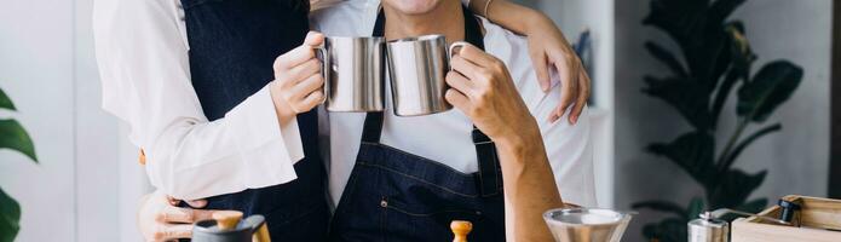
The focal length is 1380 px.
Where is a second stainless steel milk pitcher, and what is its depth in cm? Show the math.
Position in the image: (420, 74)
Opposite edges: (414, 115), (424, 35)
Apparent span = √((424 - 414)² + (115 - 35)²) = 81 px
Actual span ≈ 9.4 cm
Distance = focal length × actual span / apparent span = 1380 × 9.4 / 81 = 160.1 cm
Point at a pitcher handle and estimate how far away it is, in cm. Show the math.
Position in the image: (324, 68)
Opposite edges: (321, 44), (326, 101)
Apparent span = √((326 - 321)² + (101 - 44)²) = 57 px
Actual span ≈ 6.5 cm
Distance = focal length × actual span / apparent span = 1380 × 6.5 / 57 = 157.4 cm
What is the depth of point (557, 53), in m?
1.93
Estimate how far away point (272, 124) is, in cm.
163.7
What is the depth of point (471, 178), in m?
1.93
